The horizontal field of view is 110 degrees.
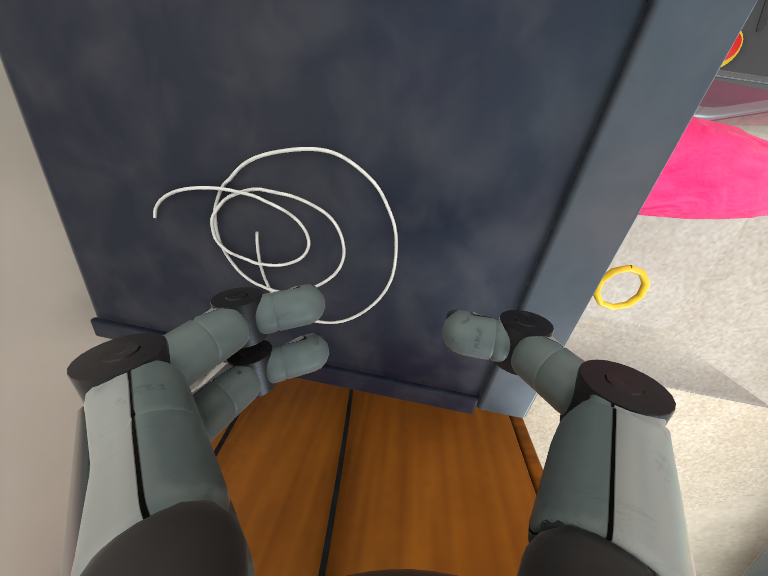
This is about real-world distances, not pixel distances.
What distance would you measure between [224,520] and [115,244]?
29.7cm

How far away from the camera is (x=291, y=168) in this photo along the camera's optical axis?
19.0 centimetres

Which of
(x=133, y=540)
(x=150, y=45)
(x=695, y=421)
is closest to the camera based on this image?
(x=133, y=540)

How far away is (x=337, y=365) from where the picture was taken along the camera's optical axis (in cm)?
26.3

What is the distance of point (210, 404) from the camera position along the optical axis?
82mm

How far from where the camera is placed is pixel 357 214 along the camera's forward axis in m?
0.199

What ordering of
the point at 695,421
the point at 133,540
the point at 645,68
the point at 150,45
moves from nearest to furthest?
the point at 133,540
the point at 645,68
the point at 150,45
the point at 695,421

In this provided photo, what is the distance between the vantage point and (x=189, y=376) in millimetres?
72

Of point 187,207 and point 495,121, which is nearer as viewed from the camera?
point 495,121

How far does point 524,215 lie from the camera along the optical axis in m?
0.185

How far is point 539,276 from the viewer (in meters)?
0.195

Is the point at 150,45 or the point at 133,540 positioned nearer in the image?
the point at 133,540

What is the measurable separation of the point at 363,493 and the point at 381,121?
0.375m

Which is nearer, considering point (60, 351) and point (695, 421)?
point (60, 351)

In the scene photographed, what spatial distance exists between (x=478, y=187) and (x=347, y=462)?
35.9cm

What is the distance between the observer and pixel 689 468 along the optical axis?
1.083 m

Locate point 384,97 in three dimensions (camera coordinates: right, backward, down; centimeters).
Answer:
(0.0, -16.6, -11.6)

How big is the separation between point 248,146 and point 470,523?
39.4 cm

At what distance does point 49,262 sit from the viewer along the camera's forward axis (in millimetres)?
282

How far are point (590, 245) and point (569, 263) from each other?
1.6cm

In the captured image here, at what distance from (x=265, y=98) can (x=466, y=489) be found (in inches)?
16.09

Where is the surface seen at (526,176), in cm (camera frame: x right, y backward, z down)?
(9.2, -17.5, -7.2)

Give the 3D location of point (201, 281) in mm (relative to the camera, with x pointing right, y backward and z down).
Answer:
(-161, -240, -6)
